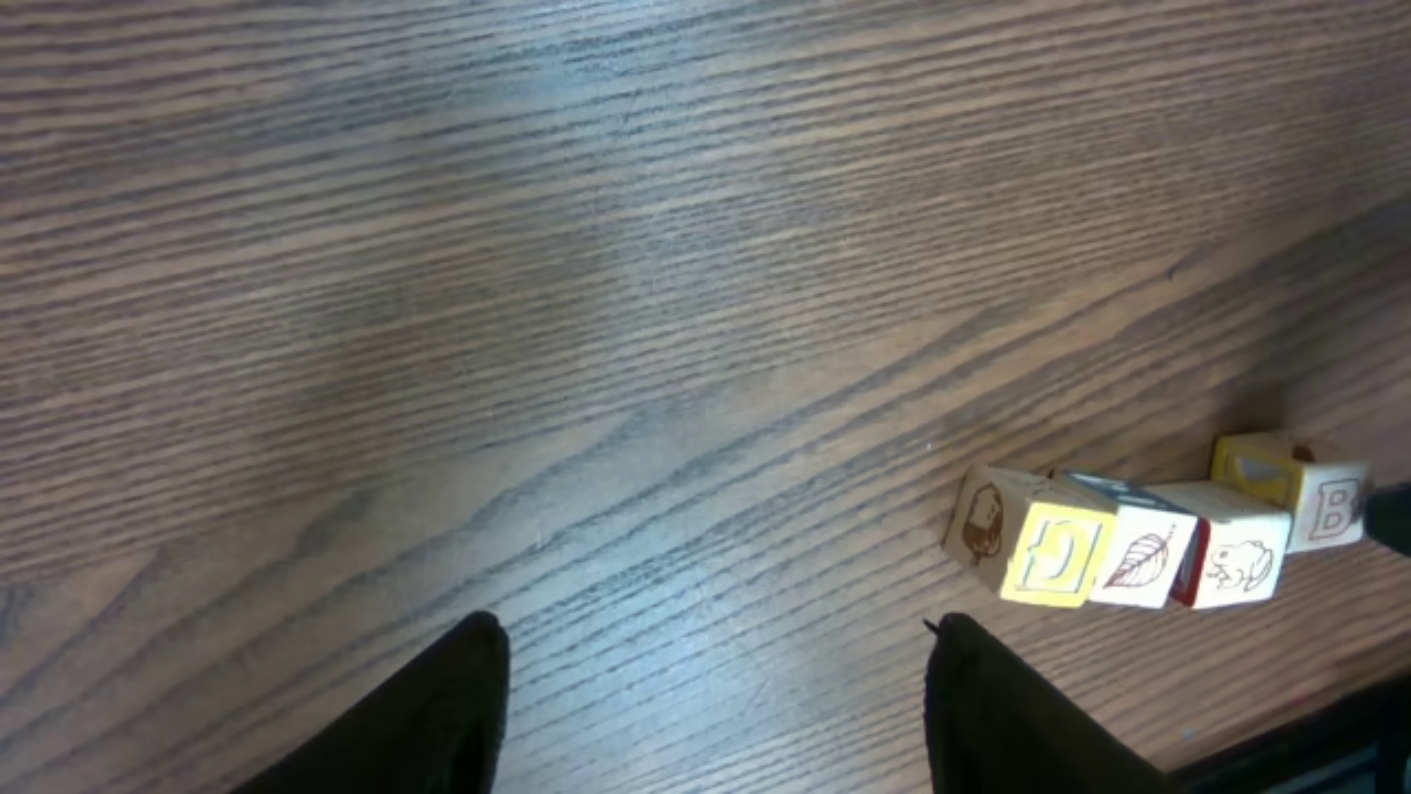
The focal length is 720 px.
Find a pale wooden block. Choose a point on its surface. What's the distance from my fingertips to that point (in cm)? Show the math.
Where the fingertips would meet: pixel (701, 652), depth ≈ 9.5 cm
Pale wooden block: pixel (1231, 563), depth ≈ 21.5 cm
Forward = object depth − fingertip depth = 21.5 − 9.5 = 12.0 cm
Right of the fingertips ≈ 15.9 cm
Down from the fingertips ≈ 1.6 cm
Distance = √(forward² + right² + down²) = √(12.0² + 15.9² + 1.6²) = 20.0 cm
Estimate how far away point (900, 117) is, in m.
0.19
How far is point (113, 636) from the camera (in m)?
0.18
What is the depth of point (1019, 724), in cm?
6.5
